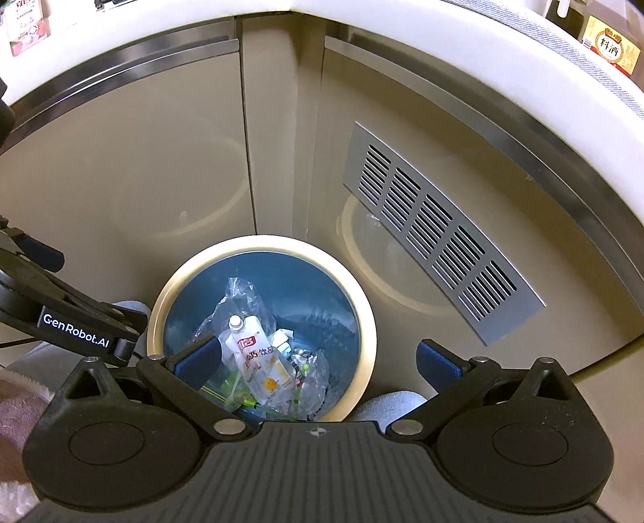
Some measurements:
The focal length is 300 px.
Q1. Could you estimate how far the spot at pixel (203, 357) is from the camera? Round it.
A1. 11 cm

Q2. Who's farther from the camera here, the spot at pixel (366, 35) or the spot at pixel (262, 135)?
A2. The spot at pixel (262, 135)

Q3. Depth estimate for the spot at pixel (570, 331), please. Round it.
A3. 16 cm

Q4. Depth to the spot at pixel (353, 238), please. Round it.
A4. 37 cm

